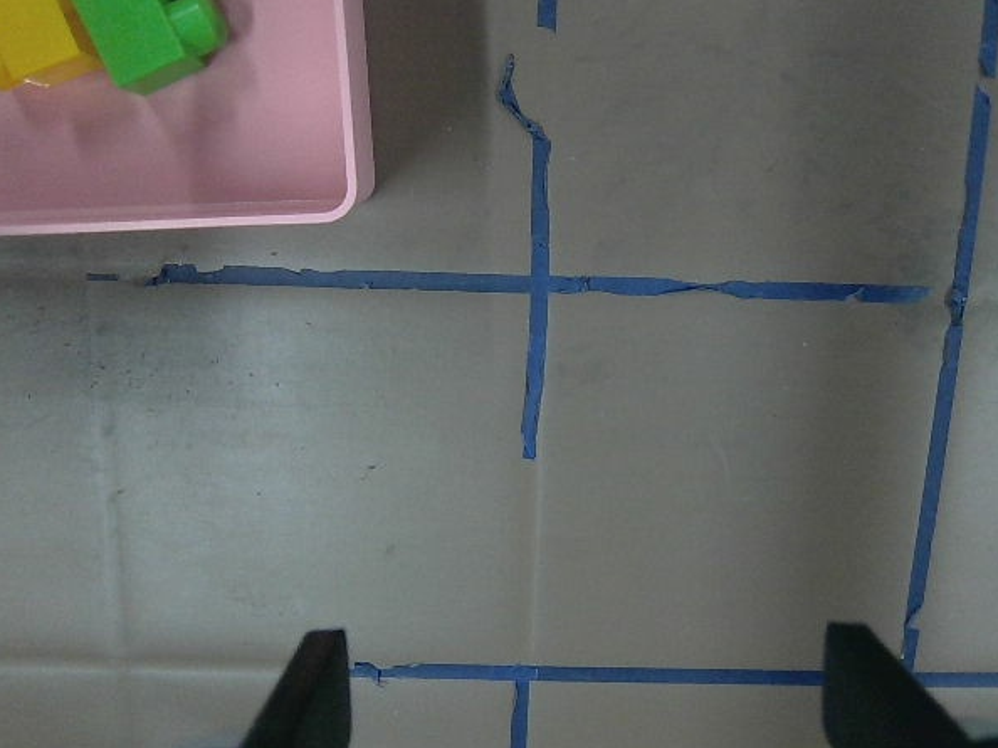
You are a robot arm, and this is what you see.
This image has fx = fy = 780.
Prompt: camera image wise should i go up or down to be aiming at the green block at (133,19)
[A] down
[B] up
Response: [B] up

Prompt: Find the distance between the green block at (133,19) and the camera.
[A] 0.626 meters
[B] 0.376 meters
Response: [B] 0.376 meters

Prompt: Sideways adjustment for the green block at (133,19)?
[A] left: 0.201 meters
[B] right: 0.201 meters
Response: [A] left: 0.201 meters

